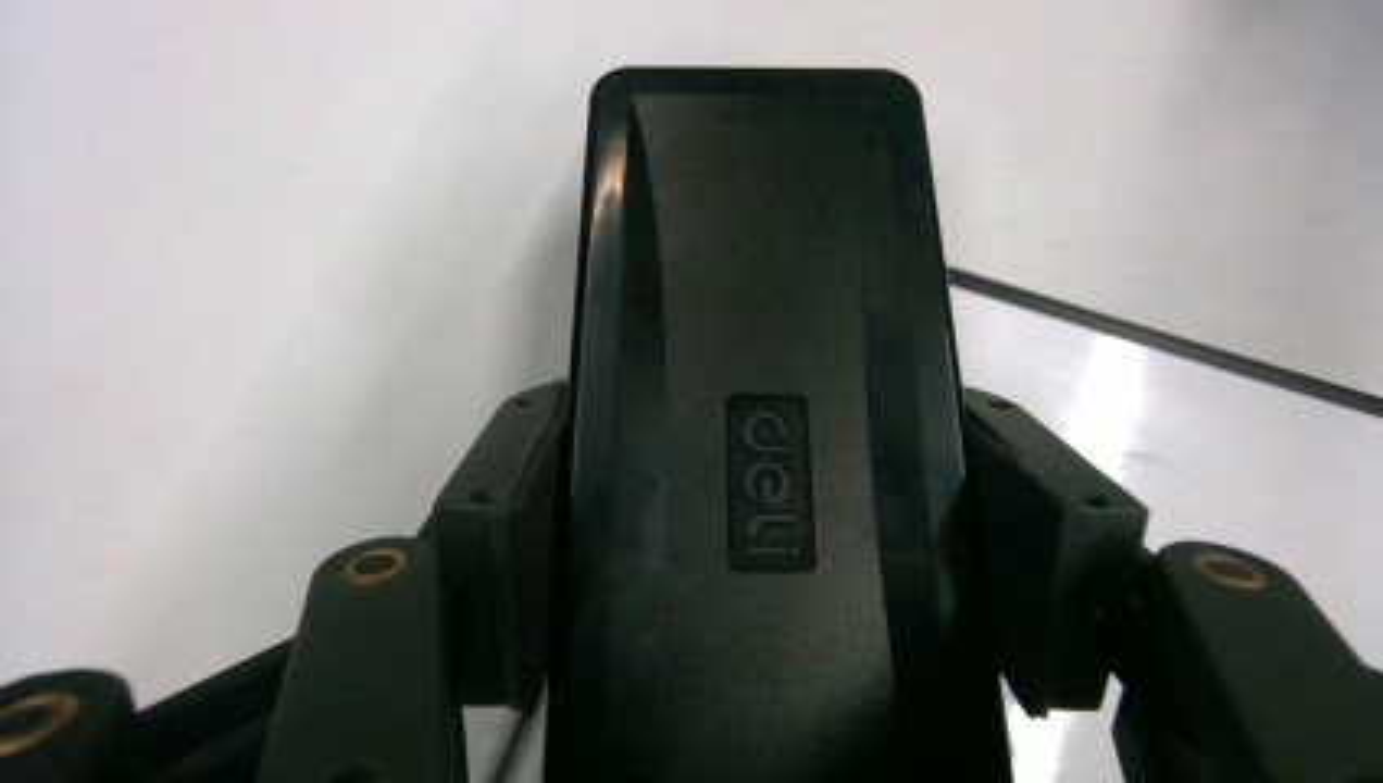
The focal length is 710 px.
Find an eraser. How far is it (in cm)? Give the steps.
Pixel: (758, 406)
Edges: (572, 424), (957, 424)
Apparent span = 957 − 572 = 385 px
Physical span ≈ 4.3 cm
Distance = focal length × physical span / apparent span = 710 × 4.3 / 385 = 7.9 cm
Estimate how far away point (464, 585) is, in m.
0.06
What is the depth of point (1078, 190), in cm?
13.4
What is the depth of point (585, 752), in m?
0.07
